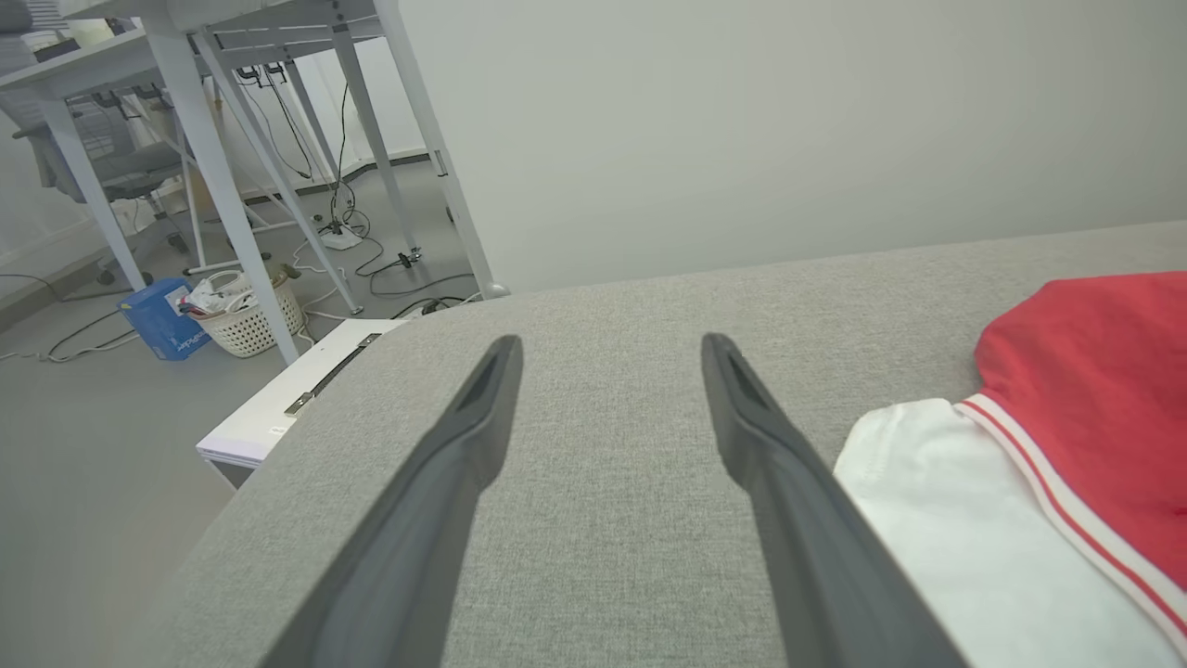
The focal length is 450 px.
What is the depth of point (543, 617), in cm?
18.6
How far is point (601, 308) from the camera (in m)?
0.38
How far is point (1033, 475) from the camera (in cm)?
18.2
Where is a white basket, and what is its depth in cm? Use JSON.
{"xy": [241, 332], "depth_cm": 117.2}
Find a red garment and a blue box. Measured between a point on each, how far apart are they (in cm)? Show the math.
Red garment: pixel (1078, 404), depth ≈ 19.4 cm
Blue box: pixel (171, 332), depth ≈ 125.2 cm
Difference across the image ≈ 142.2 cm
Depth difference = 125.2 - 19.4 = 105.8 cm
Distance = sqrt(difference across the image^2 + depth difference^2) = sqrt(142.2^2 + 105.8^2) = 177.2 cm
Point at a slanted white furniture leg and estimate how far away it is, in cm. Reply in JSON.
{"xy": [167, 40], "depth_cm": 71.1}
